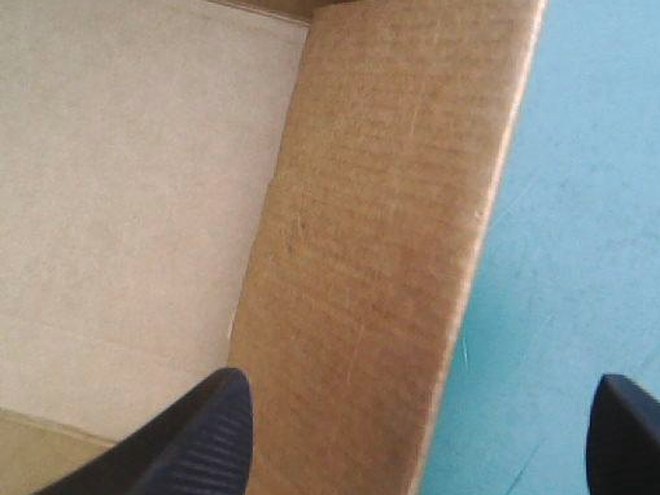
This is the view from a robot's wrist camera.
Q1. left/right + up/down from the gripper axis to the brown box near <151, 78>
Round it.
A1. 10 centimeters to the left, then 5 centimeters up

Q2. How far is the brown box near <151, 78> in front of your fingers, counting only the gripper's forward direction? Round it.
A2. around 15 centimeters

